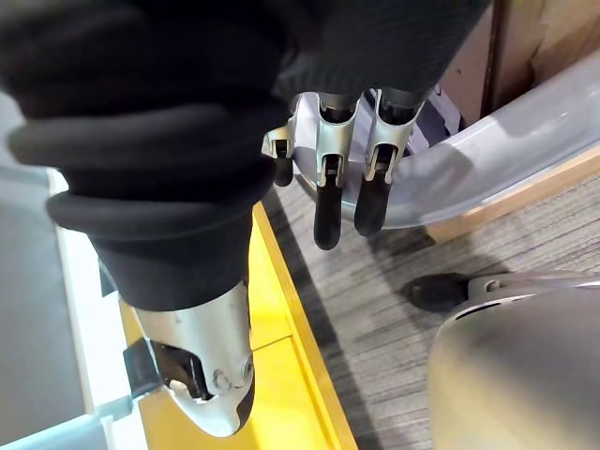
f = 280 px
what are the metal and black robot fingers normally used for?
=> they're normally used for gripping and handling objects.
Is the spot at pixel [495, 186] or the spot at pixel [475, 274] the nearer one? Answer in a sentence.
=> Pretty sure it's the spot at pixel [495, 186].
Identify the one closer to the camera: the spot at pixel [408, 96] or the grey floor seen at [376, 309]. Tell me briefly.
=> The spot at pixel [408, 96].
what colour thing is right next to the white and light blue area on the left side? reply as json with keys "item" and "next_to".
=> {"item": "yellow surface", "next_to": "white and light blue area"}
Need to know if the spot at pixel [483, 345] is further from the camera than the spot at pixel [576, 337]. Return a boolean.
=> true
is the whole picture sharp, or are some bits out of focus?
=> some bits are out of focus, like the black part close to the camera at the top left.
